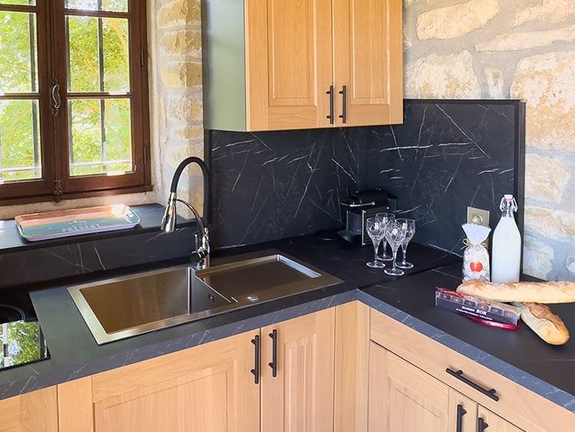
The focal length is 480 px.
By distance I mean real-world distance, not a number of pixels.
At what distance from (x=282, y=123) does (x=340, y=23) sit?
0.46 metres

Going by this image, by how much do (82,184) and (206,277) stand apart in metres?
0.64

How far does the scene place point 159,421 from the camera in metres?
1.35

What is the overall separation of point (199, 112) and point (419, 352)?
1105mm

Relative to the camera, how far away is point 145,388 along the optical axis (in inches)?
51.2

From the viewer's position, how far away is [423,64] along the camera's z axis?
1937mm

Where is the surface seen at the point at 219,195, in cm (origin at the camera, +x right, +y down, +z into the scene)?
(-28, -10, 191)

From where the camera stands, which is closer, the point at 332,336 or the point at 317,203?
the point at 332,336

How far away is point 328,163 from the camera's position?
2.17 m

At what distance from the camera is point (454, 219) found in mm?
1959

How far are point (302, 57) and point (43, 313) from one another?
46.0 inches

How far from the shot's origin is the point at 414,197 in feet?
6.86

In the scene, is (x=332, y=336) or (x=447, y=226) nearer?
(x=332, y=336)

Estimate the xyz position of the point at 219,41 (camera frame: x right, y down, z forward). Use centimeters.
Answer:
(-25, -64, 165)

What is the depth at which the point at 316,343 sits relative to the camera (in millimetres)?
1638

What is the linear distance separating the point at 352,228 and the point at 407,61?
74 cm

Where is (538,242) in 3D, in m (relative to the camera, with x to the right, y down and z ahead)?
(0.83, 0.06, 1.76)

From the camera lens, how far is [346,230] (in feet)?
6.93

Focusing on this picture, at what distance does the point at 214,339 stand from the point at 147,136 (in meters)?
0.99

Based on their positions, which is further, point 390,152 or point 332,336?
point 390,152

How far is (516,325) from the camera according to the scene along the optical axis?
4.78 ft
